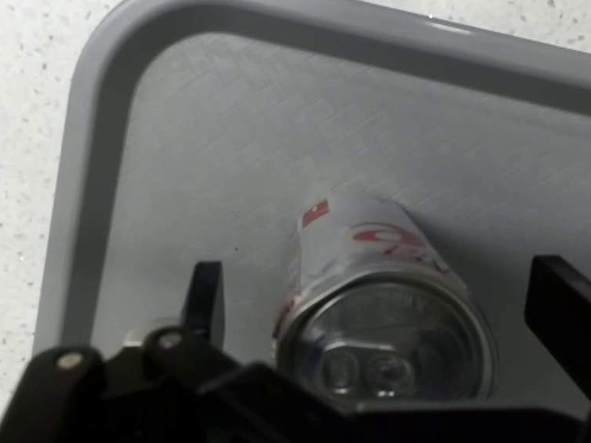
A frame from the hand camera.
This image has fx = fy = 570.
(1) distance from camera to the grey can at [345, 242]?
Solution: around 16 cm
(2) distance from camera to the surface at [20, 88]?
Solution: around 23 cm
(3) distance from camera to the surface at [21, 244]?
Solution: around 25 cm
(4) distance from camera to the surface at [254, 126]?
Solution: around 23 cm
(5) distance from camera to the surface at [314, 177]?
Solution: around 24 cm
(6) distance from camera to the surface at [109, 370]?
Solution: around 11 cm
